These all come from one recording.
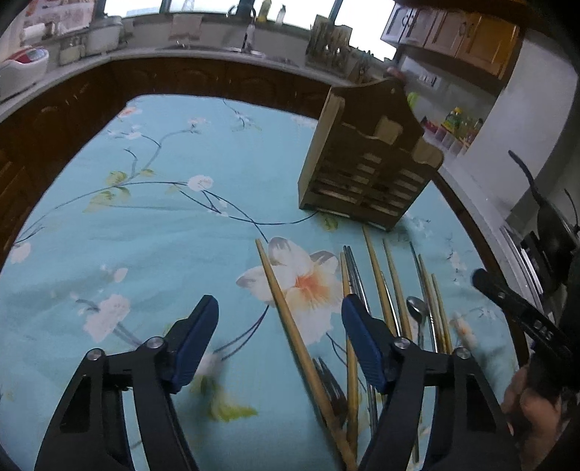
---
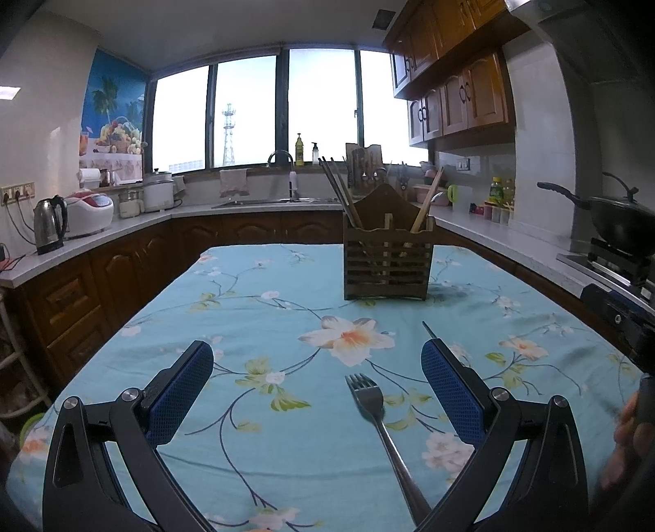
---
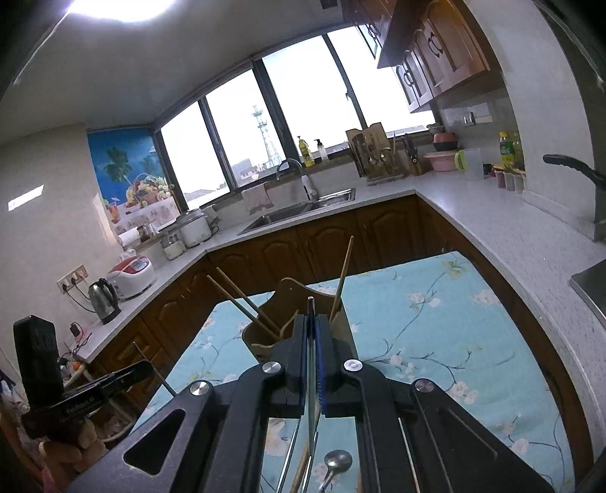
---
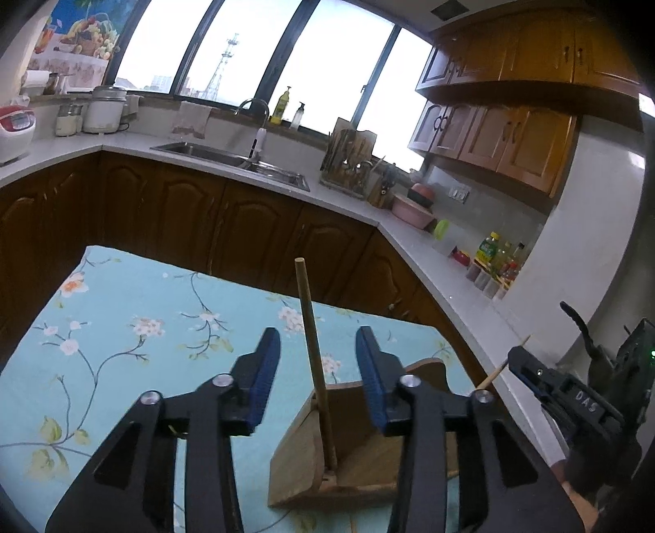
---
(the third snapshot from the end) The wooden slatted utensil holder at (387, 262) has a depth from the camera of 37.9 cm.
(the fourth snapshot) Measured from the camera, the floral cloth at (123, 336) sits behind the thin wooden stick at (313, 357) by 11.7 cm.
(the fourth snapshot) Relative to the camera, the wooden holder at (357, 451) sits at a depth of 17.1 cm.
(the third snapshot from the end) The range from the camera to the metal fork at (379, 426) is 17.4 cm.
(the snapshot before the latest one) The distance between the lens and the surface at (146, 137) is 177.7 cm.
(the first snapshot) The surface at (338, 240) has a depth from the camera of 26.0 cm.
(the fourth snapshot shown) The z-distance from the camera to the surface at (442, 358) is 47.0 cm.
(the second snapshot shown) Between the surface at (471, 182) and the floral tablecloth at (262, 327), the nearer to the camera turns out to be the floral tablecloth at (262, 327).
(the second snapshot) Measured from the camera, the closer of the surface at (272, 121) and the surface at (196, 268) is the surface at (196, 268).
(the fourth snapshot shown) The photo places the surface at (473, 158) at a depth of 93.0 cm.
